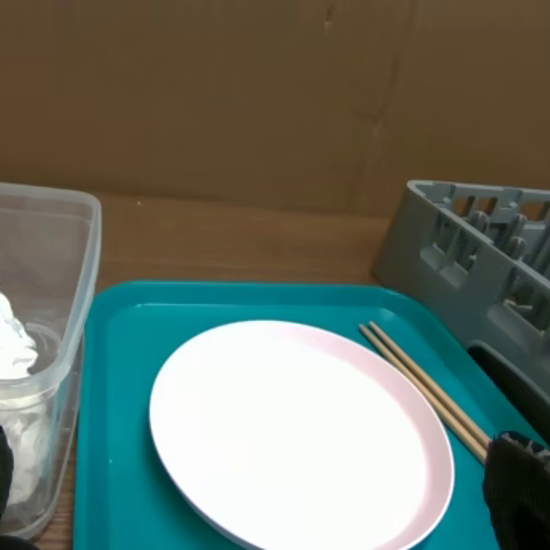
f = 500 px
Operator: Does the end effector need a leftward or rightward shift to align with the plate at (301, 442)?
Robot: Right.
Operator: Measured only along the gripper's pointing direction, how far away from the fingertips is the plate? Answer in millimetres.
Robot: 163 millimeters in the pointing direction.
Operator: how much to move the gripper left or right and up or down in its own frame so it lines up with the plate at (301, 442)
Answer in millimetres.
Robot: You'd move 33 millimeters to the right and 158 millimeters down.
